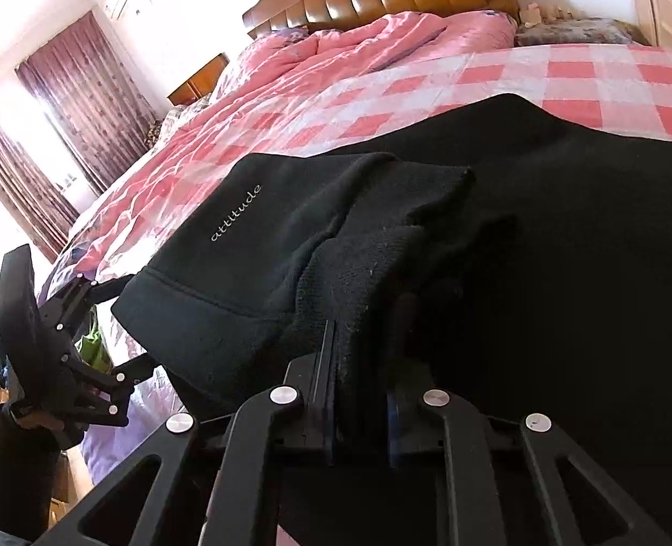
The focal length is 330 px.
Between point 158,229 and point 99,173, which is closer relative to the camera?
point 158,229

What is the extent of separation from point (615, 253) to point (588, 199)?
0.113ft

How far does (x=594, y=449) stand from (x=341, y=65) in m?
1.12

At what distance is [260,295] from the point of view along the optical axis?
18.0cm

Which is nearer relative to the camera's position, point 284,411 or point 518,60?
point 284,411

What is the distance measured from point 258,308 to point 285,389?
0.10 metres

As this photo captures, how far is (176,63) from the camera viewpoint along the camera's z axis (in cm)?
285.3

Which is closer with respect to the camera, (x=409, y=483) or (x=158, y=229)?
(x=409, y=483)

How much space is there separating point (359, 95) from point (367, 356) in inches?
17.82

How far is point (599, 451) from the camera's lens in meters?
0.08

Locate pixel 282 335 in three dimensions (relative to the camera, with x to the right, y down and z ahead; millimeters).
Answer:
(-25, 29, 153)

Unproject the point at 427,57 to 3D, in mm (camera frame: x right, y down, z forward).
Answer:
(271, -646, 826)

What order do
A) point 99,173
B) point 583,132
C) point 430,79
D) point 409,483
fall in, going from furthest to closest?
point 99,173 → point 430,79 → point 583,132 → point 409,483

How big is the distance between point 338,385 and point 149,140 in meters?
4.97

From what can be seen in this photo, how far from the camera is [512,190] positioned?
0.559 ft

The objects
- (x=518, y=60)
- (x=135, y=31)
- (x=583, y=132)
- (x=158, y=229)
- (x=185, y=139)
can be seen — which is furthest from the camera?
(x=135, y=31)

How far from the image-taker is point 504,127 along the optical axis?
197mm

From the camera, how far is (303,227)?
0.19 m

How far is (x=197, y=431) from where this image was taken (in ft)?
0.22

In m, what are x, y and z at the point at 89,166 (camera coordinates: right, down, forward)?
(-3.360, -1.365, 3.442)

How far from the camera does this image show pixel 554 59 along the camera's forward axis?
0.890 feet

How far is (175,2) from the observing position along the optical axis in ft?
6.91
